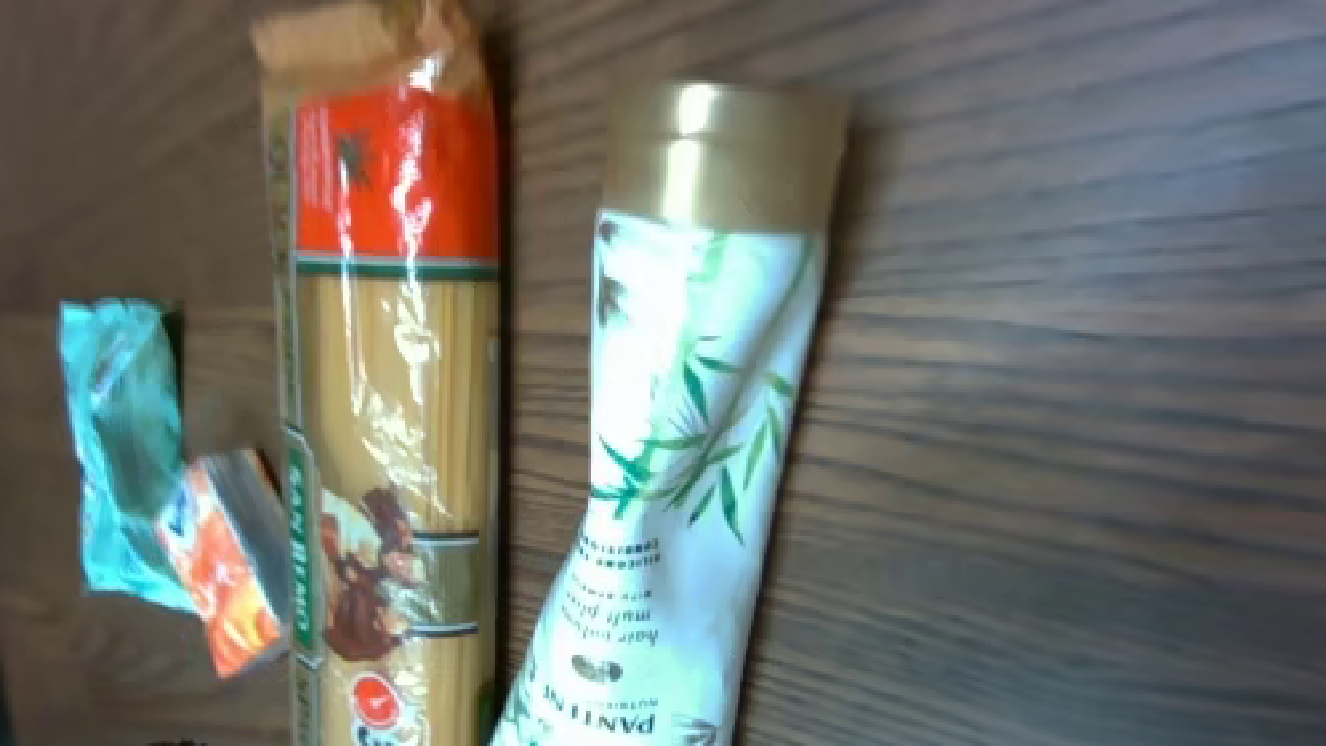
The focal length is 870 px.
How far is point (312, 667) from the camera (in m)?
0.284
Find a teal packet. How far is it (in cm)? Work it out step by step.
Location: (118, 355)
Edges: (113, 300), (141, 597)
Apparent size = √((141 − 113)² + (597 − 300)²) = 298 px
Physical size ≈ 12.6 cm
Distance from the camera = focal length × physical size ÷ apparent size = 870 × 12.6 ÷ 298 = 36.8 cm
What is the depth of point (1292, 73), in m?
0.145
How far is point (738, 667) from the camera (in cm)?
21.3
